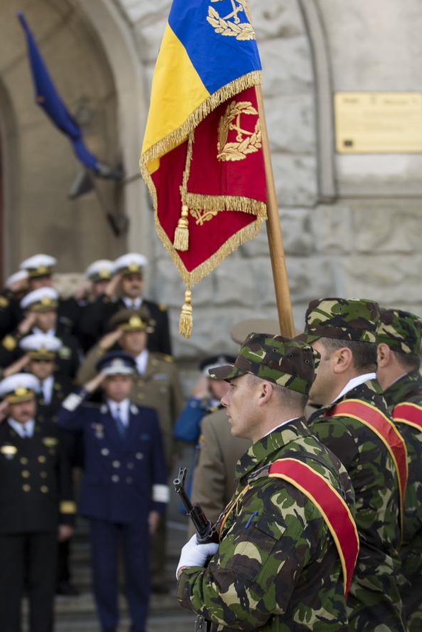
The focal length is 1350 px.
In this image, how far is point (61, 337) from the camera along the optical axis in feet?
34.2

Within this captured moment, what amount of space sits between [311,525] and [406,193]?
826cm

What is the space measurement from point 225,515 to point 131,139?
8.11 metres

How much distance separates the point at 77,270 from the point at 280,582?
30.0 feet

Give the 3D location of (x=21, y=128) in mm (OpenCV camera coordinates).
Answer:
(-1763, -1749, 12555)

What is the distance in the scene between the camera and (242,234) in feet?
17.1

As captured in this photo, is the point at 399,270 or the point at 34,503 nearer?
the point at 34,503

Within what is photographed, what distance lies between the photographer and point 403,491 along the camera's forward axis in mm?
4985

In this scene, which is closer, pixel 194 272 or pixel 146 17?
pixel 194 272

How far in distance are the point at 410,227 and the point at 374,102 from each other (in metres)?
1.13

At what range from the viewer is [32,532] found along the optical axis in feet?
29.4

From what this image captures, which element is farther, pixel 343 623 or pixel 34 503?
pixel 34 503

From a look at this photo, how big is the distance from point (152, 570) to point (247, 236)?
16.9 ft

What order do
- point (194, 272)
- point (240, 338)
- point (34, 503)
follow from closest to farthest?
point (194, 272), point (240, 338), point (34, 503)

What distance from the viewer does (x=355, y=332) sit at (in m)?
4.59

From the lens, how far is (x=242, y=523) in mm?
3611

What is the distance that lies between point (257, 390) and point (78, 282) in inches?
328

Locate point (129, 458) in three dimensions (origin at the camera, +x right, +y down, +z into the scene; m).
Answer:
(-0.55, 0.96, 9.19)

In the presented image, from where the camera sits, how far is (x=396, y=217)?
11523 millimetres

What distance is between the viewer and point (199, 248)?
525 cm

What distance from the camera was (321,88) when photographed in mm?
11459

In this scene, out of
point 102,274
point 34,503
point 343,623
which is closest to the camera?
point 343,623

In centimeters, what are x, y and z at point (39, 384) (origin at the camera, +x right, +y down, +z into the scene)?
(-122, 49, 971)
